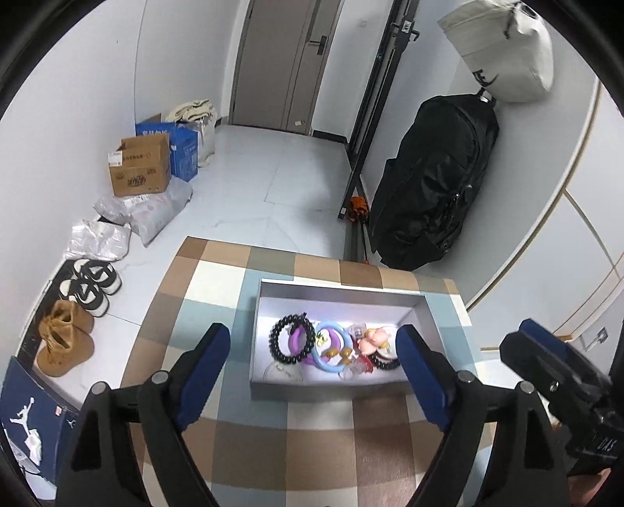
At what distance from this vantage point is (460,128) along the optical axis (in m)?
0.338

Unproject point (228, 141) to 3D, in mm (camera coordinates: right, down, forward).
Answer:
(-684, -1027, 1717)

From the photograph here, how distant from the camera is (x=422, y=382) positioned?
0.251 feet

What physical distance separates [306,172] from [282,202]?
0.449 metres

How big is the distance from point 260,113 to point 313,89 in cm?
59.0

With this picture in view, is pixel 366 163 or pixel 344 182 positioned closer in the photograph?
pixel 366 163

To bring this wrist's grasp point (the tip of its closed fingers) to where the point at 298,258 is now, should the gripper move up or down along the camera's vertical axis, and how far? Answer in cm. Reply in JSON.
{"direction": "up", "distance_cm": 4.5}

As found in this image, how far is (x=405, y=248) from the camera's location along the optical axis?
534 mm

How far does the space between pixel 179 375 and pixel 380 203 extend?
64.7 centimetres

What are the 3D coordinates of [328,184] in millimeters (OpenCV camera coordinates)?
(111, -525, 1486)

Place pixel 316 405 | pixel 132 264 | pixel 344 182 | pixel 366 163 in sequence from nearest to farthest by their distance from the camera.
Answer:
1. pixel 316 405
2. pixel 132 264
3. pixel 366 163
4. pixel 344 182

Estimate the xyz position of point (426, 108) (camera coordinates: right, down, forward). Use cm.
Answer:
(27.1, -37.1, 43.0)

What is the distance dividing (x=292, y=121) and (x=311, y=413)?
2.493 meters

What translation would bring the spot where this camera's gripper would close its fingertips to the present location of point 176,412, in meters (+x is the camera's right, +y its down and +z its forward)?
(-0.041, 0.010, -0.075)

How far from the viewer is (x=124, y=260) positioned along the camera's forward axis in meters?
0.732

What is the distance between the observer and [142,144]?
76.2 centimetres

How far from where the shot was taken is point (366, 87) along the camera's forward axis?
1.661 m

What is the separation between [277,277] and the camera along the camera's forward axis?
307 millimetres

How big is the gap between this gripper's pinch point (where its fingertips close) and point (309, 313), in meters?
0.127

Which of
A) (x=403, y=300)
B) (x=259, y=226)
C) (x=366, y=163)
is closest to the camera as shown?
(x=403, y=300)

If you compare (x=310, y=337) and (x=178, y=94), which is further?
(x=178, y=94)

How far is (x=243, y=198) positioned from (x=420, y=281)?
1.034 meters

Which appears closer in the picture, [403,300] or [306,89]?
[403,300]

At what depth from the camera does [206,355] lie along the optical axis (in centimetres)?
8.3

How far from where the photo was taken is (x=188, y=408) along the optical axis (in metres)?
0.061

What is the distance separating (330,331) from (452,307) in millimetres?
218

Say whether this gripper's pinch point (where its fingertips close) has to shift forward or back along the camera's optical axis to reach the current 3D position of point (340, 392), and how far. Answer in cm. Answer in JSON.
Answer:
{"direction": "forward", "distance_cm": 5.1}
